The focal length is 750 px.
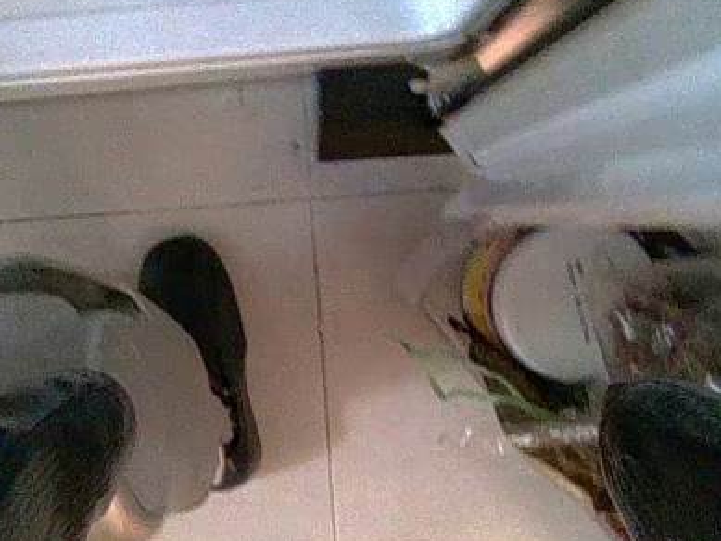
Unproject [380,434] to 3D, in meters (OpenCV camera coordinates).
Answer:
(0.016, 0.134, 0.610)

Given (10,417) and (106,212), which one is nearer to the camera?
(10,417)

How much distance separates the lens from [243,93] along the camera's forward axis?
594mm

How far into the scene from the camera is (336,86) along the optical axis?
1.847 ft

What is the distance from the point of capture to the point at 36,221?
587 millimetres

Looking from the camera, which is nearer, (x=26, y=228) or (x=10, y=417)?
(x=10, y=417)

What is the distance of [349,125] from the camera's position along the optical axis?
0.58 meters

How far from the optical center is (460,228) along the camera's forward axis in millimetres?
596

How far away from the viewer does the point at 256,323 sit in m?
0.61

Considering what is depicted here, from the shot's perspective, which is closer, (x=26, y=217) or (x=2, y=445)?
(x=2, y=445)

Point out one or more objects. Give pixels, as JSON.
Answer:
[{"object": "white-lidded jar", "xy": [560, 301]}, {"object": "fridge door", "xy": [720, 50]}]

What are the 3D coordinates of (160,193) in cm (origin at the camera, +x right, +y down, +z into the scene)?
(-16.2, -6.2, 60.3)

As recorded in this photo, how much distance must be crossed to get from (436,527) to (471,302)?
22.1 cm

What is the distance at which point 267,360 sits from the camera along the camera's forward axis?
24.09 inches

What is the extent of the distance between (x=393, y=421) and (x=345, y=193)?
188 mm

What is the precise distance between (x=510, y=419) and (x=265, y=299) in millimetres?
214

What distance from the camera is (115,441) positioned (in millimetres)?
100

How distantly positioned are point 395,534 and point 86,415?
57.3cm
